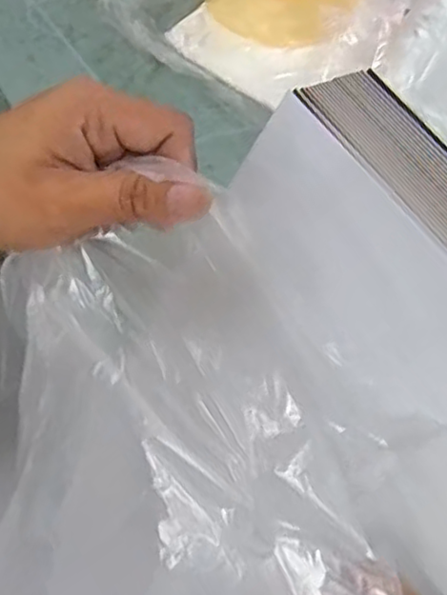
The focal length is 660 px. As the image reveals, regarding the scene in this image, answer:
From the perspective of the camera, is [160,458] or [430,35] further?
[430,35]

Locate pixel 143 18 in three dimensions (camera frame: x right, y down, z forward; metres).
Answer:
(-0.065, -0.224, 0.502)

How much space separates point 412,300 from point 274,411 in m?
0.066

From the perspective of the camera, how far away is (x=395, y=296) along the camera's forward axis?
0.826ft

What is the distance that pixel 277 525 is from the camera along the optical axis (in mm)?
239

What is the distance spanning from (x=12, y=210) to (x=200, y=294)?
75 mm

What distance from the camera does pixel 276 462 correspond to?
24.2 centimetres

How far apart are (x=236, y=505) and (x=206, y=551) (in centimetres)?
1.6

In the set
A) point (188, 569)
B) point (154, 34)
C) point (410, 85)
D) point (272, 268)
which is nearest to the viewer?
point (188, 569)

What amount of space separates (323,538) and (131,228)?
0.129 metres

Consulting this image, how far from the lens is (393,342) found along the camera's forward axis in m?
0.253

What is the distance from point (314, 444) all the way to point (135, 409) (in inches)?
2.64

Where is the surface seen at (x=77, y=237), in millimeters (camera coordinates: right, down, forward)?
(-55, -24, 252)

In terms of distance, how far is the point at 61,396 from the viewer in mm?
233

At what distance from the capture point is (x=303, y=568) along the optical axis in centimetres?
24.0

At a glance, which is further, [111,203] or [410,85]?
[410,85]

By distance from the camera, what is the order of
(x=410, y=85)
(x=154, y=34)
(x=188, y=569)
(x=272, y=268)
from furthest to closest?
(x=154, y=34) → (x=410, y=85) → (x=272, y=268) → (x=188, y=569)

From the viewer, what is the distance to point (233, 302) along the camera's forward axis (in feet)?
0.823

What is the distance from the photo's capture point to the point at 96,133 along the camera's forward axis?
0.764ft

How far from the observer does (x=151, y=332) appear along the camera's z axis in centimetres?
24.5

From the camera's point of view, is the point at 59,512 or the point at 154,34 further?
the point at 154,34

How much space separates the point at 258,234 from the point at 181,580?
0.117 meters

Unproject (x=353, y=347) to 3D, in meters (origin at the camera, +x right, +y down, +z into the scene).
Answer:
(0.049, 0.018, 0.254)
